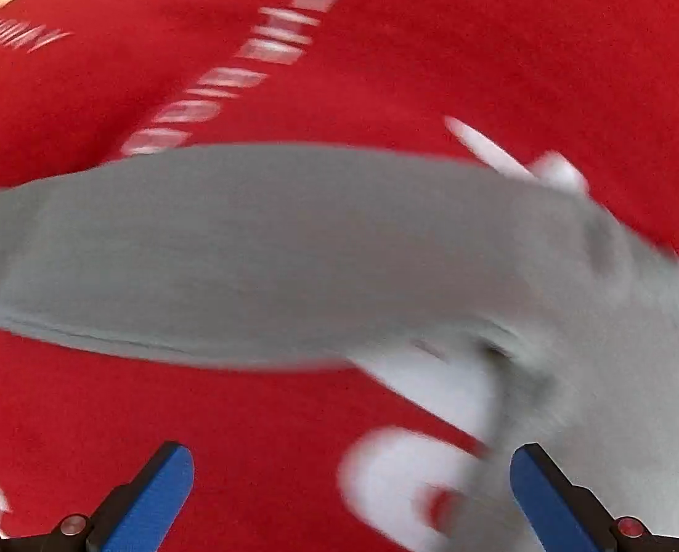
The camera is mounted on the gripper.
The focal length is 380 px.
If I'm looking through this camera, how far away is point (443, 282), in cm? 18.3cm
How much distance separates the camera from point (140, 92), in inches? 8.9in
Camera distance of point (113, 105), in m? 0.218m
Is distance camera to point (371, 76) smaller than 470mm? yes
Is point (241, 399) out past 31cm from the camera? no
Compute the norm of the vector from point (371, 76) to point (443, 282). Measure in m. 0.166m
